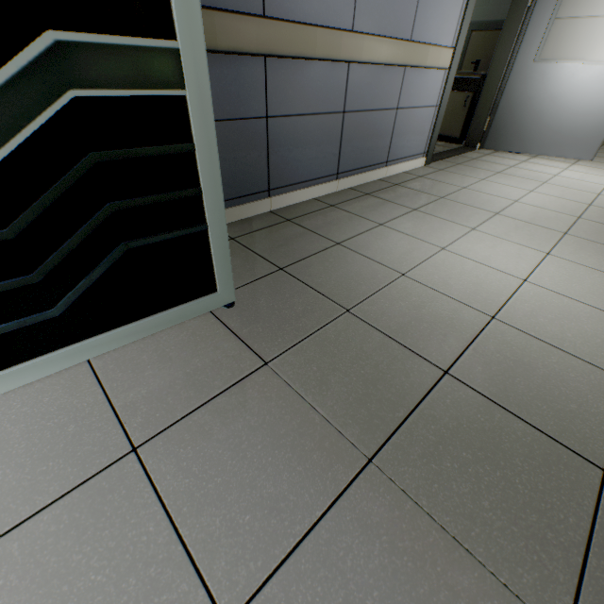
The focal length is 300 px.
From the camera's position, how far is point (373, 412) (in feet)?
3.38

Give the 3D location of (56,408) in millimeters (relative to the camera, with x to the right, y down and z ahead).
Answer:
(-814, 351, 1000)

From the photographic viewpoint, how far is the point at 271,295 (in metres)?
1.54

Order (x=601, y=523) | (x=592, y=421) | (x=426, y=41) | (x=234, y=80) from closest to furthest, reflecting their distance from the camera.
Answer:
(x=601, y=523)
(x=592, y=421)
(x=234, y=80)
(x=426, y=41)

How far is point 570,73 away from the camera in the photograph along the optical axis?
3928mm

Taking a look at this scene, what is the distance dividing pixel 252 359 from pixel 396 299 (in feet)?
2.64

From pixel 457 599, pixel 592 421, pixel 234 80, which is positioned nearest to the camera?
pixel 457 599

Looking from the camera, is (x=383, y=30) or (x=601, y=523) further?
(x=383, y=30)

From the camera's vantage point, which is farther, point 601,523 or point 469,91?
point 469,91

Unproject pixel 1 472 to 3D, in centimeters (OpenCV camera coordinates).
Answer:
(-84, 47, 84)

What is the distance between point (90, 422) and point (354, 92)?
9.32ft

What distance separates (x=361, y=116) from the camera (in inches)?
106

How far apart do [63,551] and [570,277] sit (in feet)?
8.26

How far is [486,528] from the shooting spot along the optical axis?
781mm

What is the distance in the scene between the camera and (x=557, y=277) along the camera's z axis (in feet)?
5.86

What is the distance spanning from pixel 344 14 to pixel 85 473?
115 inches

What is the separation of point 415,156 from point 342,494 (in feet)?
12.6

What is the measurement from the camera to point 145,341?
1.25 meters

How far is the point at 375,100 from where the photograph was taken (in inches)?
107

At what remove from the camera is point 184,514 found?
0.78 m

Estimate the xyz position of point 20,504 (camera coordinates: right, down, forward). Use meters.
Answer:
(-0.73, 0.52, 0.78)

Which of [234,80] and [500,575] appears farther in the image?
[234,80]

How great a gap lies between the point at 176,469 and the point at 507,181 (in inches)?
162
